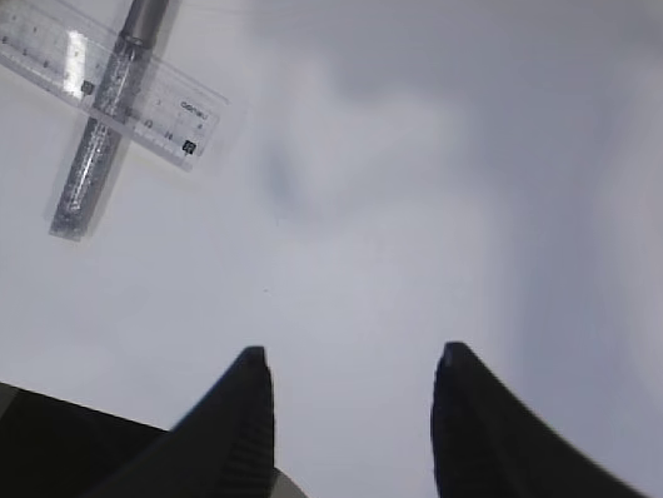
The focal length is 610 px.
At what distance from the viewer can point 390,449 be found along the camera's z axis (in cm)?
31.6

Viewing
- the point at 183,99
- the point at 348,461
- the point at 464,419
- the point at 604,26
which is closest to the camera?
the point at 464,419

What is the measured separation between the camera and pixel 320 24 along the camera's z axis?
10.56 inches

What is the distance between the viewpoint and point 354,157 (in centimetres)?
28.1

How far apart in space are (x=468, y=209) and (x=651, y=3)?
114 mm

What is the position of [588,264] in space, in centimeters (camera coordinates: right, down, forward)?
(11.9, 0.7, 28.1)

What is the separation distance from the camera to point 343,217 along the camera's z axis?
0.289 m

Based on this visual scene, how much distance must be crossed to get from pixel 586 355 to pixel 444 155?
11.8 centimetres

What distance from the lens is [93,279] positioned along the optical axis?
31.0 cm

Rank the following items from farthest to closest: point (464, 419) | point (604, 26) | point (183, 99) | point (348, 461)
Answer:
point (348, 461), point (183, 99), point (604, 26), point (464, 419)

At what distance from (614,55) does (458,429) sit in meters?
0.219

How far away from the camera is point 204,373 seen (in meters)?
0.316

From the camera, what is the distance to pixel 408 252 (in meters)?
0.289

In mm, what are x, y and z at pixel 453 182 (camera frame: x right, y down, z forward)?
(56, -31, 279)

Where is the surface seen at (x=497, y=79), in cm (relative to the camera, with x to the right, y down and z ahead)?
(7.3, -7.4, 26.6)

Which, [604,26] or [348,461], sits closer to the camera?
[604,26]

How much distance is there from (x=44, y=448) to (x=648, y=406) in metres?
0.544

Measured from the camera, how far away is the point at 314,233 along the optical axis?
0.292m

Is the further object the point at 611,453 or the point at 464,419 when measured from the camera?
the point at 611,453

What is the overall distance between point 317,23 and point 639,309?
0.648 feet

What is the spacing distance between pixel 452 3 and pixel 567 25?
0.050 m

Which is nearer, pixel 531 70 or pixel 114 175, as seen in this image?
pixel 531 70

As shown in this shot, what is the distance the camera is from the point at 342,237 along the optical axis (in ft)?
0.955
